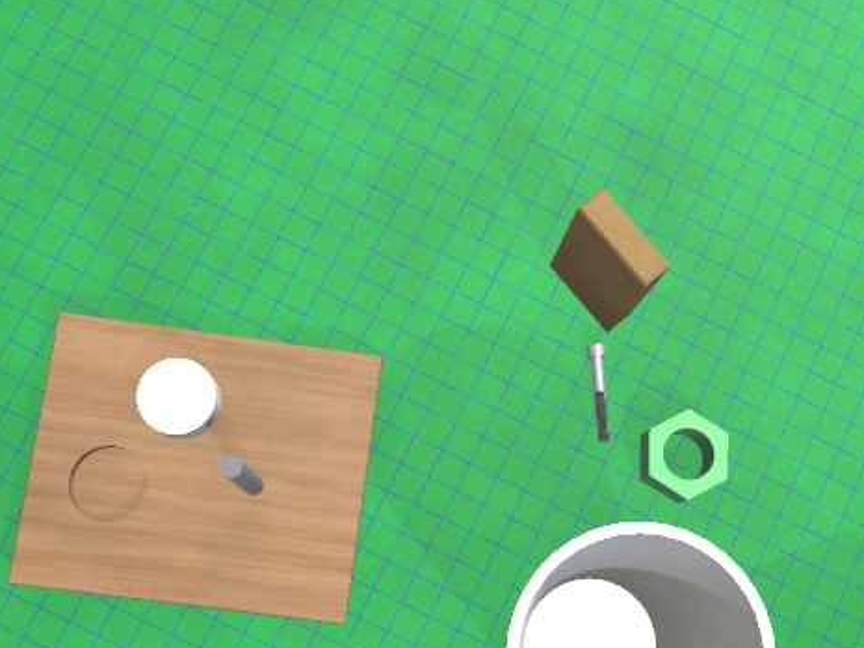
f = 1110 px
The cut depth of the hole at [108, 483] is 0.4 centimeters.
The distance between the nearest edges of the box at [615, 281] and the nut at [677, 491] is 3.6 centimeters.
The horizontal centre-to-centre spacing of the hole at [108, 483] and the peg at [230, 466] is 4.4 centimeters.
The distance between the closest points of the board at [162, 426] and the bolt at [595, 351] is 6.8 centimeters.
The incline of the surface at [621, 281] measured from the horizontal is 90°.
